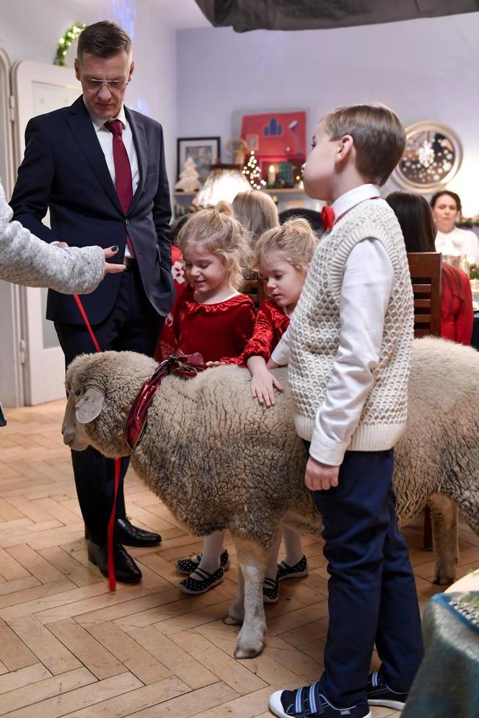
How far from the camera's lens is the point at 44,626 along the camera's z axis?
2.34 meters

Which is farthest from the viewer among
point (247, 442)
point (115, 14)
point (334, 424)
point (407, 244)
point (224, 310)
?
point (115, 14)

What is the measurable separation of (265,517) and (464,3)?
87.3 inches

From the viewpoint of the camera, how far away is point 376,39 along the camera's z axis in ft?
23.7

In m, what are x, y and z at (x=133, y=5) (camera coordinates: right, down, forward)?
(-0.96, -3.19, 6.79)

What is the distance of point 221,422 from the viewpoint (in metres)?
2.10

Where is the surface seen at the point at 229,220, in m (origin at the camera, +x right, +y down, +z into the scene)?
(-0.03, -0.46, 2.49)

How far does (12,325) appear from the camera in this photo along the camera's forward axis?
5.43 m

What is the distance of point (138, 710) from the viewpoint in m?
1.89

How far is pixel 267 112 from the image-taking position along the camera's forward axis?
7.65m

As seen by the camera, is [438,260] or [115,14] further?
[115,14]

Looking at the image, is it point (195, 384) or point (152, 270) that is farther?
point (152, 270)

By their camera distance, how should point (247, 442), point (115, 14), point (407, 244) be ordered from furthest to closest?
point (115, 14), point (407, 244), point (247, 442)

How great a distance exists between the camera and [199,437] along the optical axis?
213 centimetres

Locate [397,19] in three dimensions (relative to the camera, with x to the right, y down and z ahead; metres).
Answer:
(0.65, -1.41, 3.13)

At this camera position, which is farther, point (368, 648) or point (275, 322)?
point (275, 322)

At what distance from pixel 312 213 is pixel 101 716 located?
343cm

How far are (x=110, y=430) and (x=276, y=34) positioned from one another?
20.9 feet

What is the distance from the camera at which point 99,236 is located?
2.60m

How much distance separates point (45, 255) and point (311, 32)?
6361 mm

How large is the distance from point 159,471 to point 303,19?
81.6 inches

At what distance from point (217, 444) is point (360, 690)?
28.4 inches

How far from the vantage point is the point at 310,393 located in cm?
172
